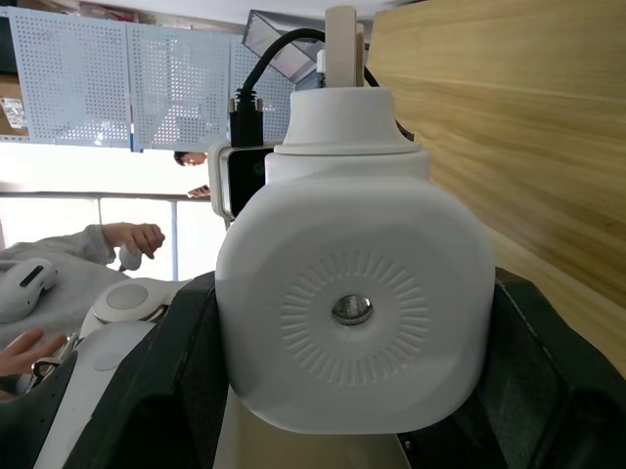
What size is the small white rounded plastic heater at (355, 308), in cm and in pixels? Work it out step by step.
Real size ≈ 7.3 cm
Edge pixels: (355, 88), (355, 433)
Size in the image = 433 - 88 = 345 px
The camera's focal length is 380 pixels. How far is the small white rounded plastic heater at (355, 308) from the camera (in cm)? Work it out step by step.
Distance = focal length × real size / size in the image = 380 × 7.3 / 345 = 8.0 cm
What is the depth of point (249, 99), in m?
0.220
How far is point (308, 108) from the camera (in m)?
0.079
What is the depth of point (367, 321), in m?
0.079
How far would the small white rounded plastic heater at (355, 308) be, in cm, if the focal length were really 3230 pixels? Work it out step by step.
Distance = focal length × real size / size in the image = 3230 × 7.3 / 345 = 68.3 cm
